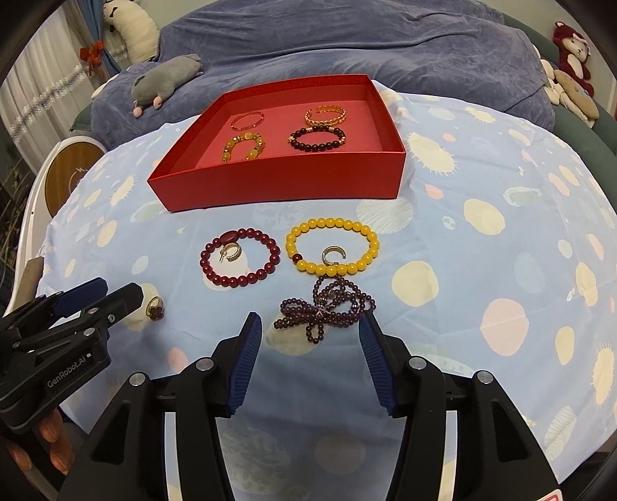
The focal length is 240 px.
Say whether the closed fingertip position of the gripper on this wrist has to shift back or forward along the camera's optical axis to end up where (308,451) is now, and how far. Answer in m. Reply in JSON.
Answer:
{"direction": "back", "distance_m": 0.021}

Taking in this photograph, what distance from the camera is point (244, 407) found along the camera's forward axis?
12.7 cm

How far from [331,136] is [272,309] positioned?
0.719 feet

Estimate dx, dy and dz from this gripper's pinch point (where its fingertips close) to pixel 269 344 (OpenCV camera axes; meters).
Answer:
(-0.028, 0.019, 0.019)

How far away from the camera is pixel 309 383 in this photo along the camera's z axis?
0.13 meters

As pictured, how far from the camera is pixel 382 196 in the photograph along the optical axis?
0.20m

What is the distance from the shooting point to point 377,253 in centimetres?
17.2

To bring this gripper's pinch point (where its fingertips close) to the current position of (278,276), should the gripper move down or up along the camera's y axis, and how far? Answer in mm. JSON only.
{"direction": "up", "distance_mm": 24}

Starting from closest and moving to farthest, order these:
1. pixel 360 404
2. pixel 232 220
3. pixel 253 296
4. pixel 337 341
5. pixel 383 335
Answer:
1. pixel 383 335
2. pixel 360 404
3. pixel 337 341
4. pixel 253 296
5. pixel 232 220

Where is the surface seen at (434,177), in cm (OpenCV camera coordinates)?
(12.3, -8.1, 20.4)

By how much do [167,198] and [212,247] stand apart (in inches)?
3.41

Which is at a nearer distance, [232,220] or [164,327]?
[164,327]

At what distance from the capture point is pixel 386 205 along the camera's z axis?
0.20m

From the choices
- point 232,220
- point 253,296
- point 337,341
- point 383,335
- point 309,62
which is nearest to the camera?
point 383,335

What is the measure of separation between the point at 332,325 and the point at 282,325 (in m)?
0.03

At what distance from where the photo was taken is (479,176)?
20.5 centimetres

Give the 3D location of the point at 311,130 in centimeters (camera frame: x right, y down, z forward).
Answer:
(0.2, -16.6, 27.5)

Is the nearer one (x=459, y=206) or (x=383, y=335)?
(x=383, y=335)

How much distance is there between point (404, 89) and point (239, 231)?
813mm

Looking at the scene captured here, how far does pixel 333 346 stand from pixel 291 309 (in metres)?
0.04

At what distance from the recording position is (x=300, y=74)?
65.6 centimetres

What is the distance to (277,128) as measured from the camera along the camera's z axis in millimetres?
296

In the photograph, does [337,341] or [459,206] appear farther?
[459,206]

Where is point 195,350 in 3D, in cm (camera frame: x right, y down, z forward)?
(-8.3, 6.6, 15.1)

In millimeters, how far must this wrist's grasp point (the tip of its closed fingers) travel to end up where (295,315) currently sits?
27

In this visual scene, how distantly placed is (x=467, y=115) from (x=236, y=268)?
0.42 metres

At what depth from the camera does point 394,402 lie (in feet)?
0.21
